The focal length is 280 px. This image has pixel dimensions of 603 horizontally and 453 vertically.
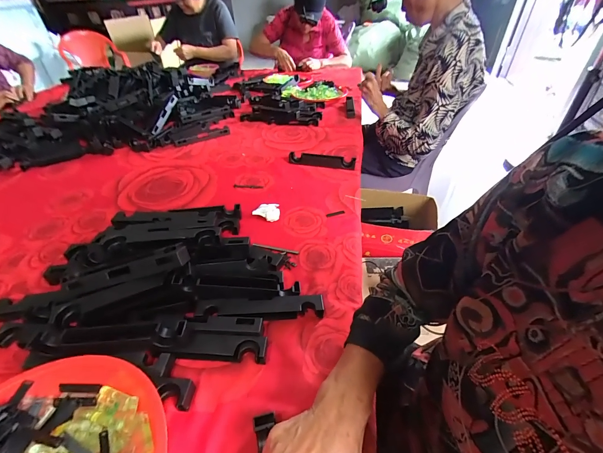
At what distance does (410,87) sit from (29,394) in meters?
1.233

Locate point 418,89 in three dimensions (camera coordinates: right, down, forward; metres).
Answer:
(0.402, -0.468, 0.968)

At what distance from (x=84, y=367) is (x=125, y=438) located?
0.091 m

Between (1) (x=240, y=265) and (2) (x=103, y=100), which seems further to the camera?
(2) (x=103, y=100)

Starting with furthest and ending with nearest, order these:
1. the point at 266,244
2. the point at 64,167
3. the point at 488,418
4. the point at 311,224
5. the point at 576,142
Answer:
1. the point at 64,167
2. the point at 311,224
3. the point at 266,244
4. the point at 488,418
5. the point at 576,142

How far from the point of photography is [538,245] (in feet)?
0.672

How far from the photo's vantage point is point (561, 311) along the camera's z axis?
18.4 centimetres

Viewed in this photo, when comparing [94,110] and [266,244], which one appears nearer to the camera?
[266,244]

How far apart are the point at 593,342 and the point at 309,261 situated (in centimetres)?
41.6

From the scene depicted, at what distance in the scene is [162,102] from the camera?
111.3 centimetres

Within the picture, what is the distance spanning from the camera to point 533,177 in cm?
21.4

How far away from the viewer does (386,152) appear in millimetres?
1124

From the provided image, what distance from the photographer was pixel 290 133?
1.056 meters

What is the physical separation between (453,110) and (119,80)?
1.227 metres

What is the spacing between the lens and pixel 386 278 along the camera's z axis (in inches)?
14.92

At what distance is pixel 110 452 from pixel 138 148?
2.980ft

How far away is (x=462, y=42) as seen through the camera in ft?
2.718

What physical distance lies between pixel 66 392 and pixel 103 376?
0.049 m

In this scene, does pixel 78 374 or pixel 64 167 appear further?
pixel 64 167

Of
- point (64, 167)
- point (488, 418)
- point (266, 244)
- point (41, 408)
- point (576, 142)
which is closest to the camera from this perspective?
point (576, 142)

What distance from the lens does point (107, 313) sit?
0.413 m

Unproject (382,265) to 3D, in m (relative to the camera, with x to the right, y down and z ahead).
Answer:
(0.277, 0.133, 0.967)

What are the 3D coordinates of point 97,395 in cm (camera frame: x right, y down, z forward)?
(-23.5, 19.5, 32.6)
